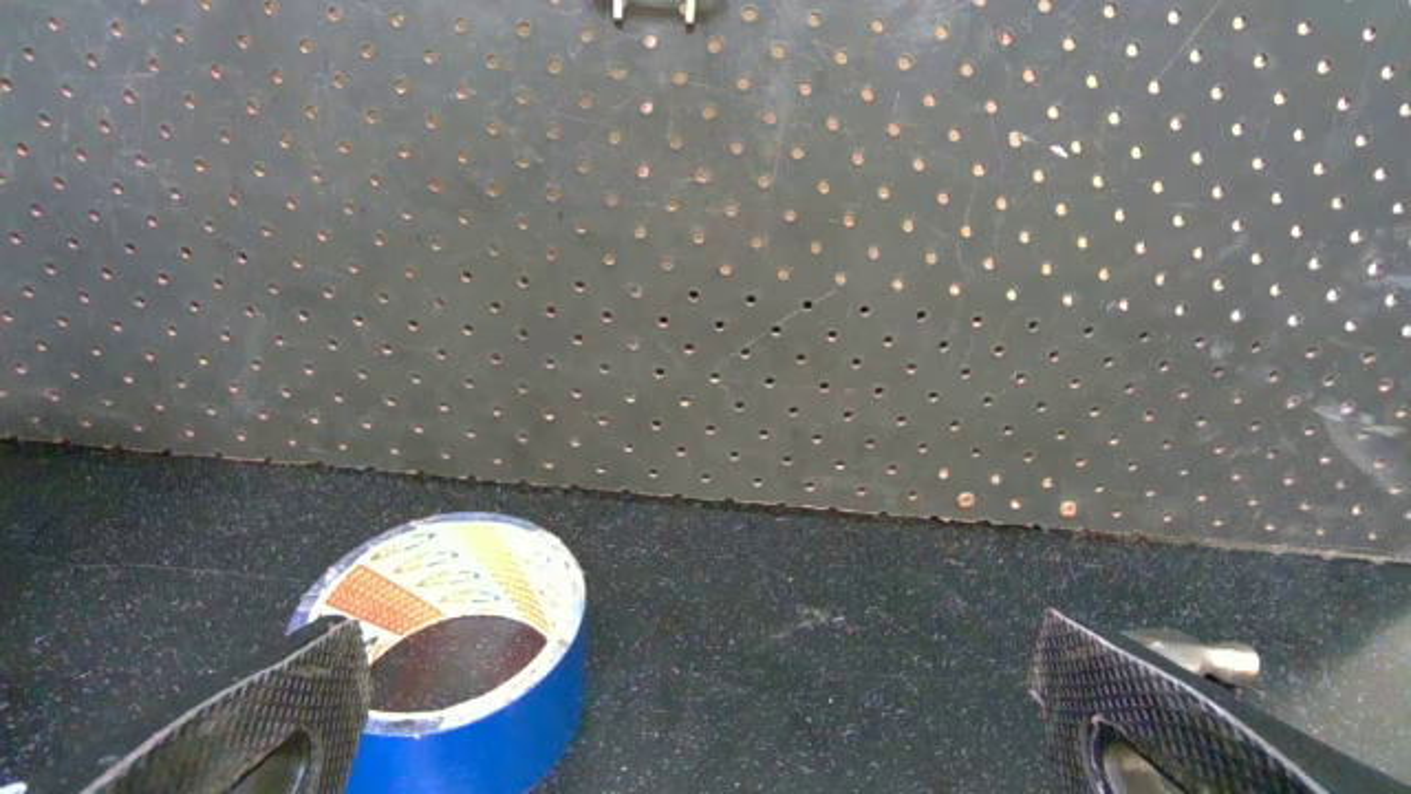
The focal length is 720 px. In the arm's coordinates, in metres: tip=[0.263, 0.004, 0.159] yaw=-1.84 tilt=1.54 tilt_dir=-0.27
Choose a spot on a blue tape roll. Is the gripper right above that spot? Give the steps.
Blue tape roll: pixel (453, 640)
Where the gripper would land: below the image
Error right in the image ≈ -0.086 m
Error up in the image ≈ 0.121 m
Image right, in the arm's axes = (cos(yaw), sin(yaw)) = (cos(-1.84), sin(-1.84)) = (-0.266, -0.964)
Image up, in the arm's axes = (-sin(yaw), cos(yaw)) = (0.964, -0.266)
Move = error right × image right + error up × image up = -0.086 × (-0.266, -0.964) + 0.121 × (0.964, -0.266) = (0.140, 0.051) m
New position = tip + move = (0.263, 0.004) + (0.140, 0.051) = (0.403, 0.055) m
Length of the move = √(0.140² + 0.051²) = 0.149 m
Lined up (within 0.02 m)? 0.149 ≥ 0.02, so no
